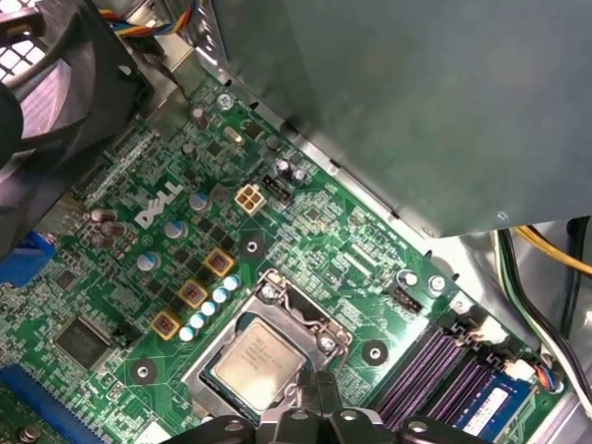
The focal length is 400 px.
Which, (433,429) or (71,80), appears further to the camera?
(71,80)

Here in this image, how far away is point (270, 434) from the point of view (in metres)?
0.105

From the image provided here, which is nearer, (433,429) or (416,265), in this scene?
(433,429)

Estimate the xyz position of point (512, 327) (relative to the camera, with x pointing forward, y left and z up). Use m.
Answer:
(0.190, -0.106, -0.052)

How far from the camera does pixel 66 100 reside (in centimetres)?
12.6

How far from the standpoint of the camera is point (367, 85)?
11.6 centimetres

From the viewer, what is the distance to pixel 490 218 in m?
0.128

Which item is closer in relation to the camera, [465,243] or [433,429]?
[433,429]

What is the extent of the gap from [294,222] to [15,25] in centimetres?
12.2

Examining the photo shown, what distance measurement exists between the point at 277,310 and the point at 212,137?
88 mm

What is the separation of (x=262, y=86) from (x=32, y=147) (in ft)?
0.324

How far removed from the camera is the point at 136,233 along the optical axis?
7.23 inches

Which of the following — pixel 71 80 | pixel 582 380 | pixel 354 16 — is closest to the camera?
pixel 354 16

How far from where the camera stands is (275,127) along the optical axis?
0.658 ft

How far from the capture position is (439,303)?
0.185m

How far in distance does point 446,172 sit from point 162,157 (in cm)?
12.9

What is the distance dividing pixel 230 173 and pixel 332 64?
0.274 ft

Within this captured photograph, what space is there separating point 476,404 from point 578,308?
8.0cm

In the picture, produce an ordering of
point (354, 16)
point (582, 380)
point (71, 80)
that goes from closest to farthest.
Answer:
1. point (354, 16)
2. point (71, 80)
3. point (582, 380)

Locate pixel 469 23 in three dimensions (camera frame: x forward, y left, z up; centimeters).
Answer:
(7.3, -3.2, 3.6)

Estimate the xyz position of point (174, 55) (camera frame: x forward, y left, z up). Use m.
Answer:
(0.165, 0.051, 0.069)

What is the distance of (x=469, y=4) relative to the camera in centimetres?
6.9

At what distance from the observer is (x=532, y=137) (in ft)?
0.278
